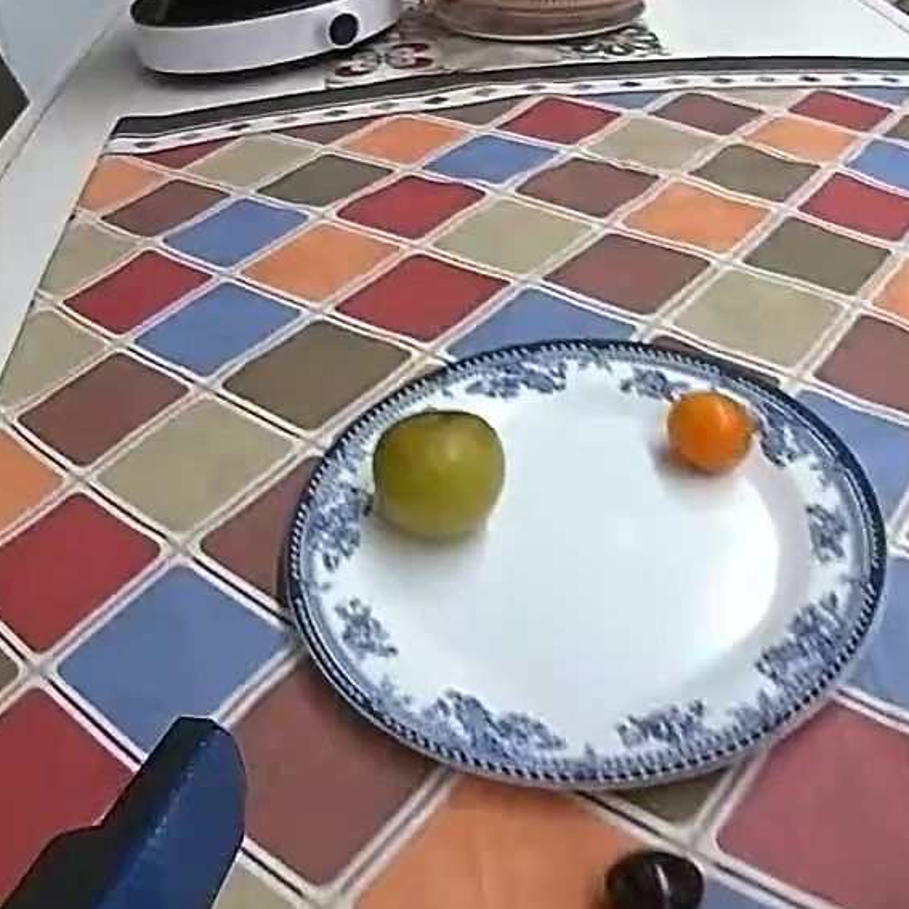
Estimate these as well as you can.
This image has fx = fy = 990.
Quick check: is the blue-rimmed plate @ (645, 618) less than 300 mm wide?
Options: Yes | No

Yes

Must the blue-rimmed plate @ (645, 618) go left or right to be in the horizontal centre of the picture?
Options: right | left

left

